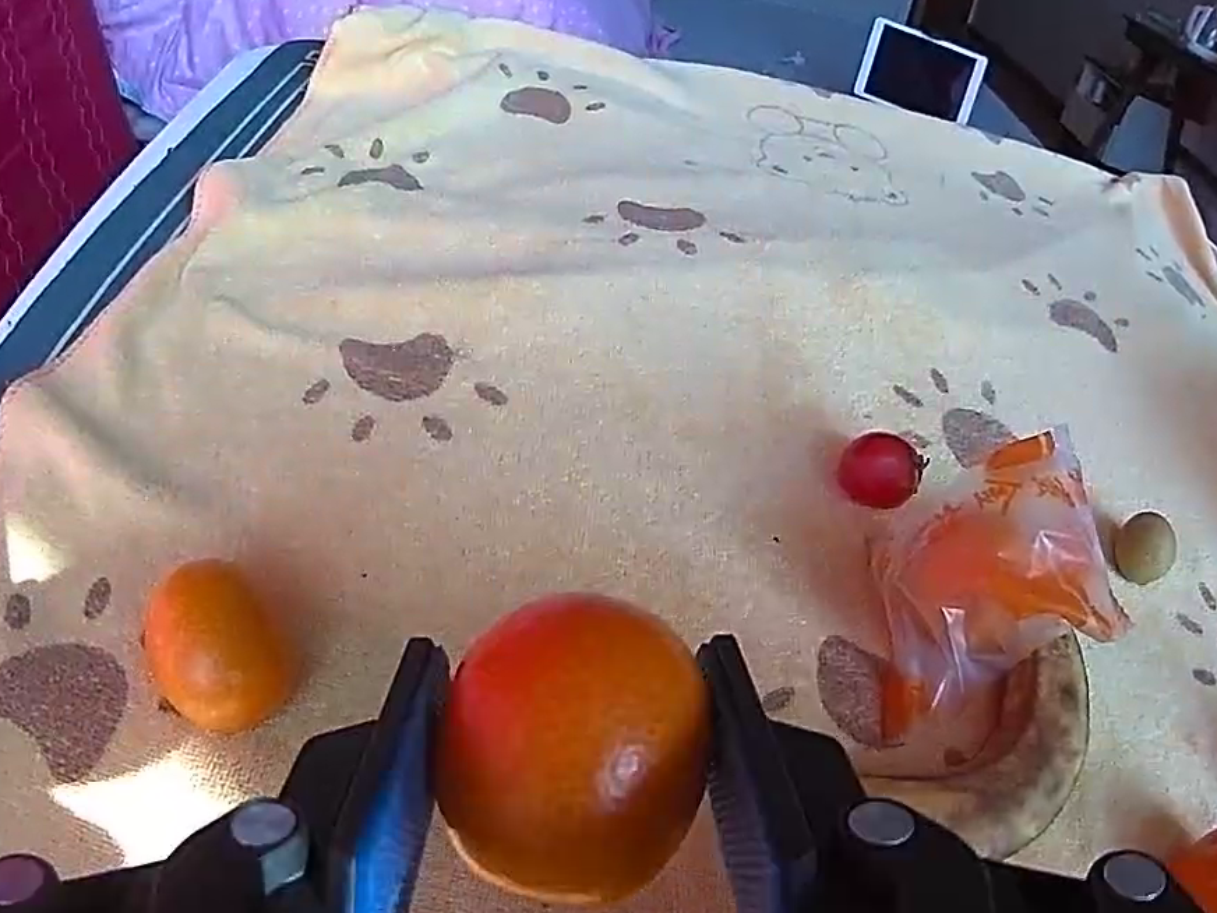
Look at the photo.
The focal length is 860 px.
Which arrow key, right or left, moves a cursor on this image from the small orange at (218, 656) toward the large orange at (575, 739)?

right

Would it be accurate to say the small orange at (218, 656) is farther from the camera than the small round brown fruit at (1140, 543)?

no

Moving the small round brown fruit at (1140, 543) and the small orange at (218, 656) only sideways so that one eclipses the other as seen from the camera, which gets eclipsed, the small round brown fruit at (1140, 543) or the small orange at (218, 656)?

the small round brown fruit

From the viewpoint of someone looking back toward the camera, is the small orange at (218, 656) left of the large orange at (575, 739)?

no

